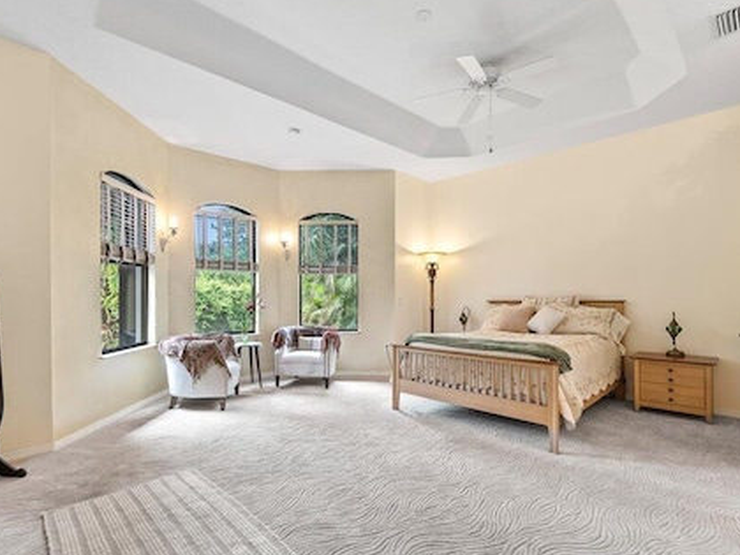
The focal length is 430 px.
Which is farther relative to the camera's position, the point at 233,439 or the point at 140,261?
the point at 140,261

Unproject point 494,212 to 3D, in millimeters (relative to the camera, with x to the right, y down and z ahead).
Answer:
(1743, -910, 6269)

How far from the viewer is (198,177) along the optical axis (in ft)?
18.6

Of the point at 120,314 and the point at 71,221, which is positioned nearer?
the point at 71,221

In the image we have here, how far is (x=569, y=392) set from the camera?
362 cm

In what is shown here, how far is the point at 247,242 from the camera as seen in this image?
6.28m

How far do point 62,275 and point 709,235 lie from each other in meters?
6.04

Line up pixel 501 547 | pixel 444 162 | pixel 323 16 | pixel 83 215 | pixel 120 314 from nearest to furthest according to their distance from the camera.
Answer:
pixel 501 547 < pixel 323 16 < pixel 83 215 < pixel 120 314 < pixel 444 162

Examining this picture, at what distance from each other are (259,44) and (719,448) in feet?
16.0

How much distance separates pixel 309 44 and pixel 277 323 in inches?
155

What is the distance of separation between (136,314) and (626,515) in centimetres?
489

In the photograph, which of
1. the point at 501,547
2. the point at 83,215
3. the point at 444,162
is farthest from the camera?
the point at 444,162

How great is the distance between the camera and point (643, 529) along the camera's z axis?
2274mm

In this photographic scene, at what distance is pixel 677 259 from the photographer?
4700 mm

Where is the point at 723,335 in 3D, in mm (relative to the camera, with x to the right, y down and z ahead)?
(3475, 585, 4398)

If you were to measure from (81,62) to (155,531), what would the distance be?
138 inches

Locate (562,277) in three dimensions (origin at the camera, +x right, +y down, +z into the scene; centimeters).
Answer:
(240, 1, 553)

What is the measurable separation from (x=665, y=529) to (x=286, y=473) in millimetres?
2244

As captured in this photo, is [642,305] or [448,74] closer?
[448,74]

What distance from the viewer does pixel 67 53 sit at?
3.35 meters

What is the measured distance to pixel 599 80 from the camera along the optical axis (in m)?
4.27

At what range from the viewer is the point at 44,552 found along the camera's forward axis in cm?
201

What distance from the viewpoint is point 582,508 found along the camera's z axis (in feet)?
8.20
